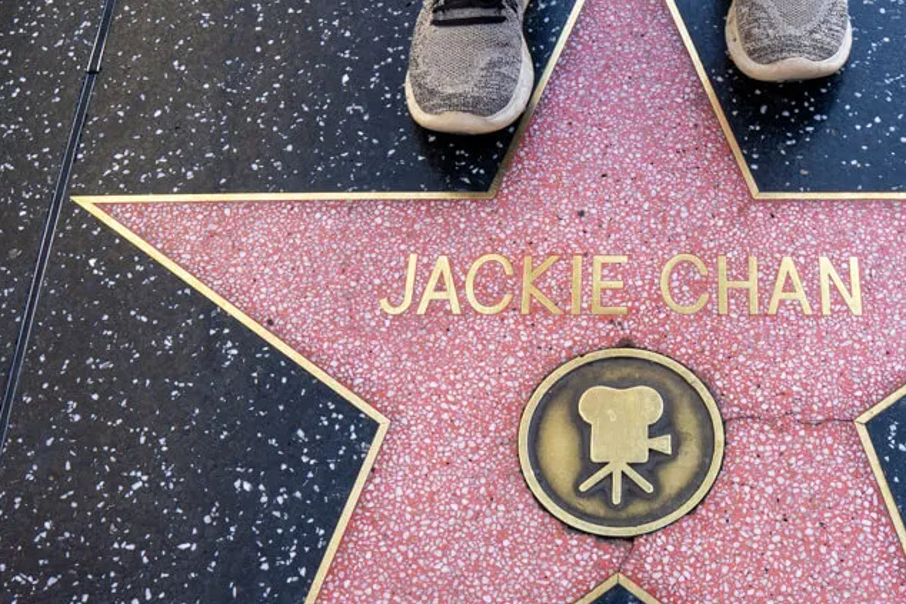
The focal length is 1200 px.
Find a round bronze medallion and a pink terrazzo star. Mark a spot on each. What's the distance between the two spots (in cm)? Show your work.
Round bronze medallion: pixel (620, 441), depth ≈ 91.3 cm
Pink terrazzo star: pixel (768, 377), depth ≈ 92.9 cm
Offset in the image plane ≈ 12.4 cm
Depth offset = 92.9 − 91.3 = 1.6 cm
Total distance = √(offset in the image plane² + depth offset²) = √(12.4² + 1.6²) = 12.5 cm
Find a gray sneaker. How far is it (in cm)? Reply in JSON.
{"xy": [476, 17], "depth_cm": 100.7}
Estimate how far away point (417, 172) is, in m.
1.01
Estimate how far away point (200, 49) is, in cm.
107.5
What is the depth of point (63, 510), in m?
0.92
